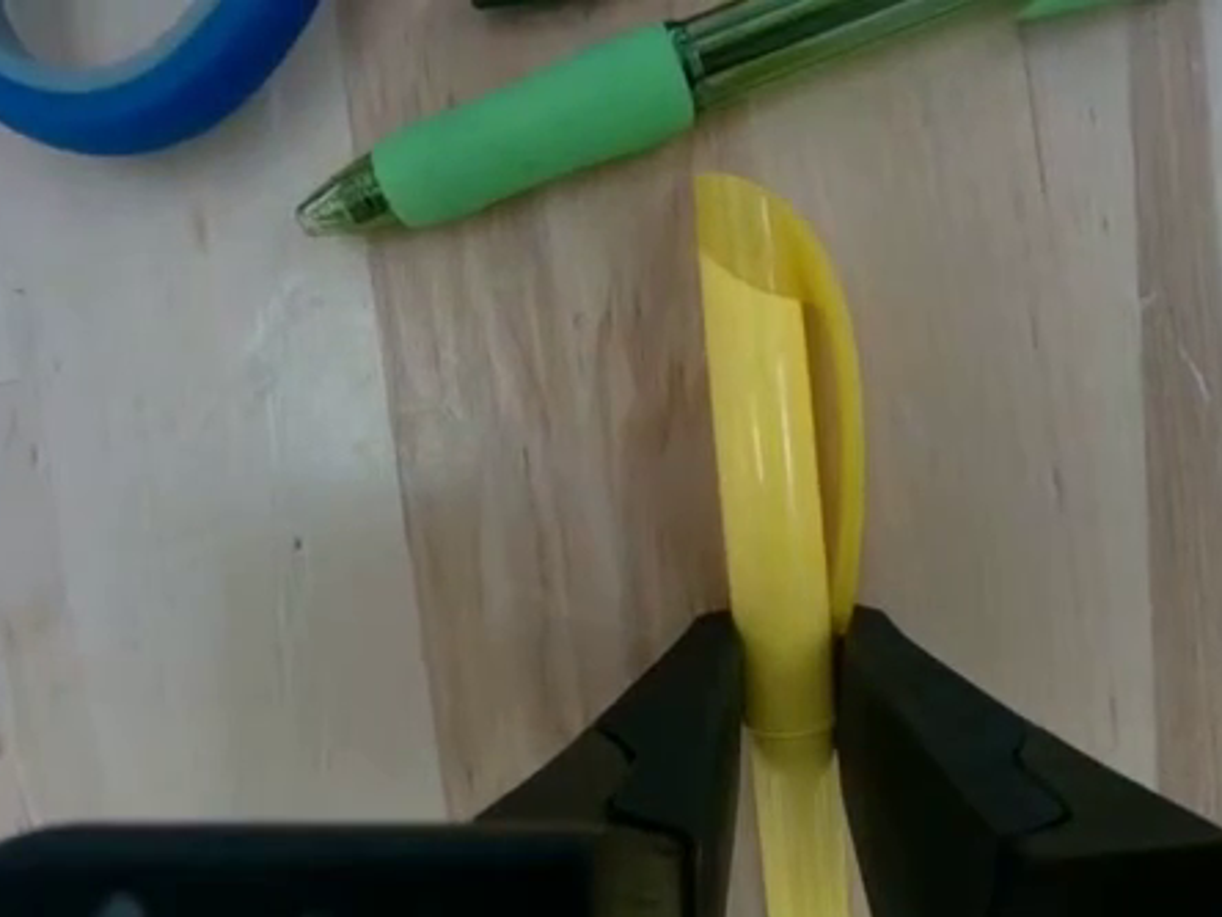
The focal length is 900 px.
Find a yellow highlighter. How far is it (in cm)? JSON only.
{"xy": [783, 524], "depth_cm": 9.3}
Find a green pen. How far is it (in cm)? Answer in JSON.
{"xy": [568, 117], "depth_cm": 8.4}
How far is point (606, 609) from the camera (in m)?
0.097
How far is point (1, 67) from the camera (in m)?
0.084
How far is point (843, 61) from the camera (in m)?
0.086
